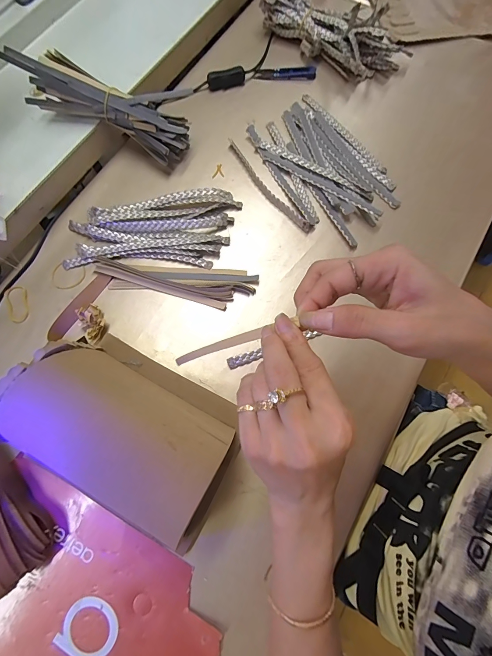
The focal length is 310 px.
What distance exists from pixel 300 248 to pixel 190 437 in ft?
0.94

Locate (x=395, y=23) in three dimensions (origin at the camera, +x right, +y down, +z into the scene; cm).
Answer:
(25.5, -52.2, 55.5)

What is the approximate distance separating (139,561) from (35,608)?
0.358ft

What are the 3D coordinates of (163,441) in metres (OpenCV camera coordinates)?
(-0.071, 0.096, 0.253)

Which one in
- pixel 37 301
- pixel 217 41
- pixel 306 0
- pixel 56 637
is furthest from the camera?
pixel 217 41

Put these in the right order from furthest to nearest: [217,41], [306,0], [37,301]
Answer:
1. [217,41]
2. [306,0]
3. [37,301]

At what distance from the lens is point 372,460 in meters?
0.36

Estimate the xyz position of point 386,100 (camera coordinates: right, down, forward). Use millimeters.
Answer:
(221, -360, 509)

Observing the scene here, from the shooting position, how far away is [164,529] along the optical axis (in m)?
0.24

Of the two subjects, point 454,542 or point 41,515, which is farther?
point 41,515

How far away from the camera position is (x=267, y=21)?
54.1 centimetres

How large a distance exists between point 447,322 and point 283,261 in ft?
0.85

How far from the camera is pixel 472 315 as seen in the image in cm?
18.7

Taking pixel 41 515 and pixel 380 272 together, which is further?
pixel 41 515

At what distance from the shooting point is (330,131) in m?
0.47

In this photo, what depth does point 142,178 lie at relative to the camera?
1.519 feet

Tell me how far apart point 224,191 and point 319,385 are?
36.2 cm

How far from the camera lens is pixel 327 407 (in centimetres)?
17.1

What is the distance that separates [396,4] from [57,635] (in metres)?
1.02

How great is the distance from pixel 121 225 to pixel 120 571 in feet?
1.35

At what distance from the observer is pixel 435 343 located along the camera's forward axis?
184mm

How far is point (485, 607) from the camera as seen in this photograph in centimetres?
17.8

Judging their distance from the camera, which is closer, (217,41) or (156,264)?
(156,264)
